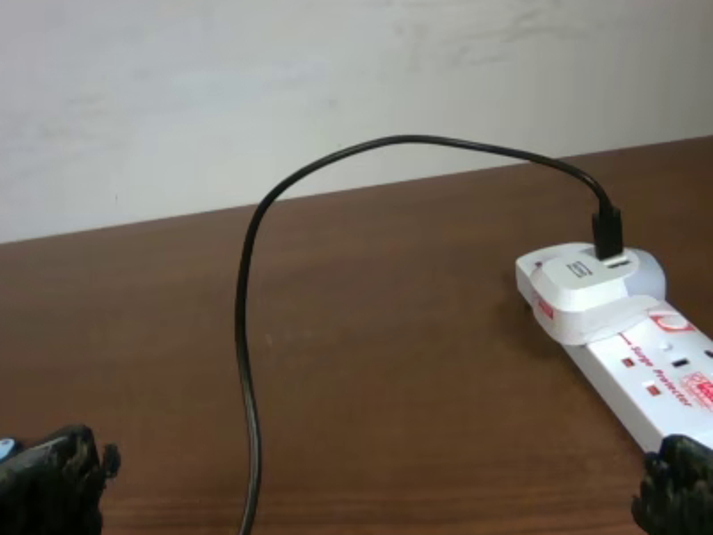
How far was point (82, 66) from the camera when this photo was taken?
1.927ft

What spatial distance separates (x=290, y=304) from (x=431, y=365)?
0.140 m

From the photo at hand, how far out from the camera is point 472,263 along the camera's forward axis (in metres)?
0.455

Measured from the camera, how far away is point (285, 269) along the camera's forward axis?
1.671ft

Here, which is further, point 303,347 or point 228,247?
point 228,247

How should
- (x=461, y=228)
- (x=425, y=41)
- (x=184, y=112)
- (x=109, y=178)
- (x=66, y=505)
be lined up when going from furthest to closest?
1. (x=109, y=178)
2. (x=184, y=112)
3. (x=425, y=41)
4. (x=461, y=228)
5. (x=66, y=505)

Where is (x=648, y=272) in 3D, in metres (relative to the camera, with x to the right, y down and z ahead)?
(0.159, 0.003, 0.307)

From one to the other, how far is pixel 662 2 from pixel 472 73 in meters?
0.184

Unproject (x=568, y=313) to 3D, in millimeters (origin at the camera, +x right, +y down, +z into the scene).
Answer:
(113, 25, 305)

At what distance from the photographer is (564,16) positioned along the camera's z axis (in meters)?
0.525

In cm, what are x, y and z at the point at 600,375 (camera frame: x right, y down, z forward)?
(13.0, 5.8, 30.4)

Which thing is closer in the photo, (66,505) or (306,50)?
(66,505)

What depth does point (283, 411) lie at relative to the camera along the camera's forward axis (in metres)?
0.357

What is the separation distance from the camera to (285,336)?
0.423 m

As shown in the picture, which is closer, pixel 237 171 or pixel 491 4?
pixel 491 4

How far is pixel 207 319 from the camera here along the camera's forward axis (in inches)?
18.38

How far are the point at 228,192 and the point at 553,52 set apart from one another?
0.371m

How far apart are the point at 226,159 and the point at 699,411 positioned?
1.665 feet

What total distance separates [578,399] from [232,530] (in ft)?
0.638

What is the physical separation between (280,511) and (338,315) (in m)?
0.164

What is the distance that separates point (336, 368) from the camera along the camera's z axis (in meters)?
0.381

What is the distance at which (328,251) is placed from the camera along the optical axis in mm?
522

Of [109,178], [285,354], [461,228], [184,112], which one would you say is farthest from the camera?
[109,178]
